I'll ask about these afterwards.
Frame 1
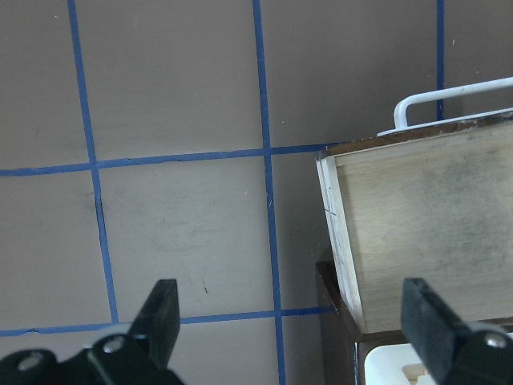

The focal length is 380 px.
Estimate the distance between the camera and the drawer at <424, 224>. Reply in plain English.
From the viewpoint of this photo, the drawer at <424, 224> is 16.1 inches away.
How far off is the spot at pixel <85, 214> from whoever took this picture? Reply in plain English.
From where the picture was taken, the spot at pixel <85, 214> is about 20.6 inches away.
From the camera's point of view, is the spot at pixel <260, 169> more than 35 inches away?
nope
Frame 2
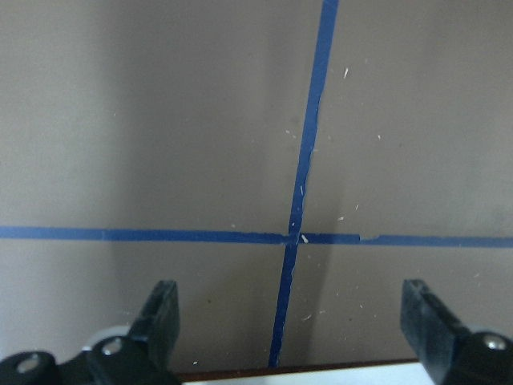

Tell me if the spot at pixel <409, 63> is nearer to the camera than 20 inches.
yep
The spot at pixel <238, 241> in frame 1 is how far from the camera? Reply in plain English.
The camera sees the spot at pixel <238, 241> in frame 1 at a depth of 20.9 inches.
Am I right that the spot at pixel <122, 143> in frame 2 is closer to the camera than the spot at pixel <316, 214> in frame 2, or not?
yep
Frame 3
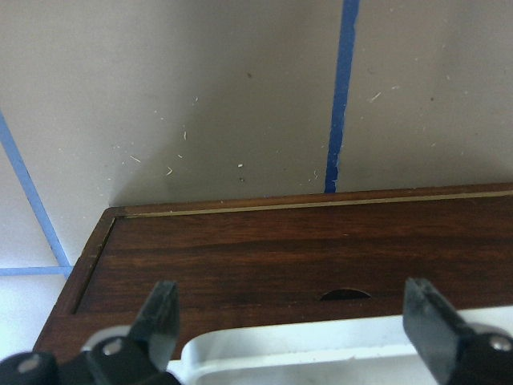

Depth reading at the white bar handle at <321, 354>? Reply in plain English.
The white bar handle at <321, 354> appears at a camera distance of 8.0 inches.
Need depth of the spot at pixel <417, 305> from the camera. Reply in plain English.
Along the camera's viewing axis, the spot at pixel <417, 305> is 5.1 inches out.
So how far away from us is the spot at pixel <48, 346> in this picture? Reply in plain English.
The range from the camera to the spot at pixel <48, 346> is 8.0 inches.
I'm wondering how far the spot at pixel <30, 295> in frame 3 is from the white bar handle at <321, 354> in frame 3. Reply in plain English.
Taking depth into account, the white bar handle at <321, 354> in frame 3 and the spot at pixel <30, 295> in frame 3 are 12.1 inches apart.
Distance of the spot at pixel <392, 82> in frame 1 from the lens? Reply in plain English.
The spot at pixel <392, 82> in frame 1 is at a depth of 19.8 inches.
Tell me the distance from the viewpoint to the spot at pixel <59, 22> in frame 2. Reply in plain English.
The photo places the spot at pixel <59, 22> in frame 2 at a depth of 8.5 inches.
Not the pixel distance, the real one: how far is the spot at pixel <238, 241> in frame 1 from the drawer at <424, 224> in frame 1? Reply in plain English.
Taking depth into account, the spot at pixel <238, 241> in frame 1 and the drawer at <424, 224> in frame 1 are 9.7 inches apart.
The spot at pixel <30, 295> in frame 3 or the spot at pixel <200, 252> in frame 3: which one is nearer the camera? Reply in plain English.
Comparing the spot at pixel <30, 295> in frame 3 and the spot at pixel <200, 252> in frame 3, the smaller distance from the camera belongs to the spot at pixel <200, 252> in frame 3.
